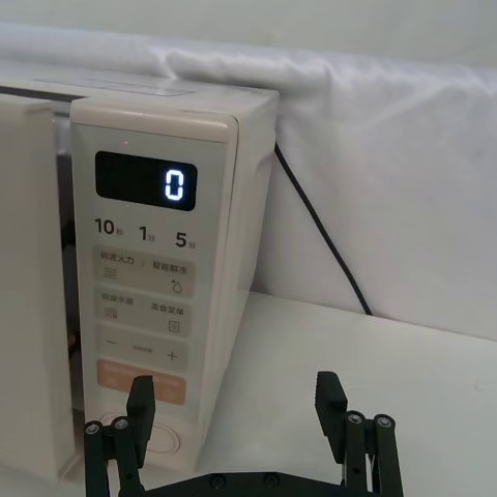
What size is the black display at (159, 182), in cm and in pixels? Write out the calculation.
Physical size ≈ 5.2 cm
Edges: (96, 173), (196, 188)
Apparent size = √((196 - 96)² + (188 - 173)²) = 101 px
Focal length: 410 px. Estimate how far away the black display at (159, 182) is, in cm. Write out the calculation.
Distance from the camera = focal length × physical size / apparent size = 410 × 5.2 / 101 = 21.1 cm
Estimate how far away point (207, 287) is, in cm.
21.9
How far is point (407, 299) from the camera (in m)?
0.504
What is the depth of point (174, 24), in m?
0.543
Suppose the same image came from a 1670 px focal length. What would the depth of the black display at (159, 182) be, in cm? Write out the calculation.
Distance from the camera = focal length × physical size / apparent size = 1670 × 5.2 / 101 = 86.0 cm
